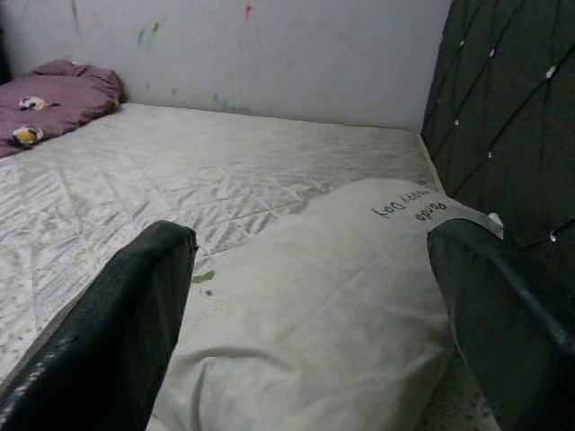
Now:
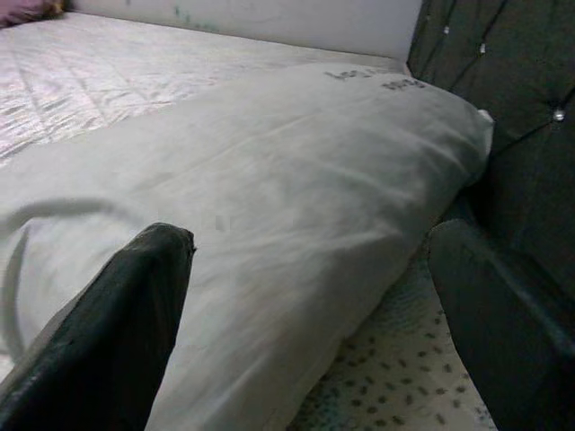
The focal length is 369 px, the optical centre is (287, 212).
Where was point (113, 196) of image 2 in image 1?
[263, 345]
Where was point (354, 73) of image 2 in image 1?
[392, 206]
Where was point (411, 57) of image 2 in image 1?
[426, 131]
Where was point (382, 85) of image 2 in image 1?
[415, 217]
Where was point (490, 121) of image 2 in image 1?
[501, 225]
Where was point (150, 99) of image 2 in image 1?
[212, 197]
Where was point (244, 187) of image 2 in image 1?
[343, 334]
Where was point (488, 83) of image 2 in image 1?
[496, 191]
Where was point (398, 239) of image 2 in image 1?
[441, 354]
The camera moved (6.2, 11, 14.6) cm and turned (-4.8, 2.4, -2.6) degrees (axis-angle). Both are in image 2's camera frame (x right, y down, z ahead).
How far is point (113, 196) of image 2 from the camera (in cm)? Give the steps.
Match in image 1: (263, 345)
Lens distortion: small
Without the rotation = (263, 345) rotated by (4.8, -2.4, 2.6) degrees = (243, 310)
Parallax in x = 243 - 113 = 130 px
Pixels from centre = 243 - 287 = -44 px
Depth = (focal length · move right - pixels from centre · move ahead) / parallax = (369 · 6.2 - (-44) · 14.6) / 130 = (2287.8 - (-642.4)) / 130 = 2930.2 / 130 = 22.5 cm
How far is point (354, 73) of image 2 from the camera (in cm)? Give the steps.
Match in image 1: (392, 206)
Lens distortion: small
Without the rotation = (392, 206) rotated by (4.8, -2.4, 2.6) degrees = (377, 180)
Parallax in y = 180 - 73 = 107 px
Pixels from centre = 180 - 212 = -32 px
Depth = (focal length · move down - pixels from centre · move ahead) / parallax = (369 · 11 - (-32) · 14.6) / 107 = (4059 - (-467.2)) / 107 = 4526.2 / 107 = 42.3 cm
